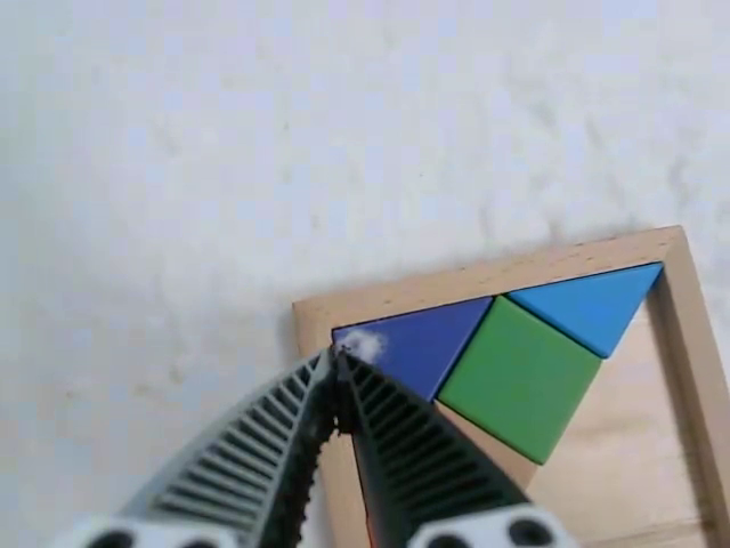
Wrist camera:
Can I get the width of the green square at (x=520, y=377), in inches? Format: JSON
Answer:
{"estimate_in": 1.4}
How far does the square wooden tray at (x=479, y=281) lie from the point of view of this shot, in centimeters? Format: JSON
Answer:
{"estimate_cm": 15.6}
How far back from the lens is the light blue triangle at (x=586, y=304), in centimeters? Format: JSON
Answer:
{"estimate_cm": 15.4}
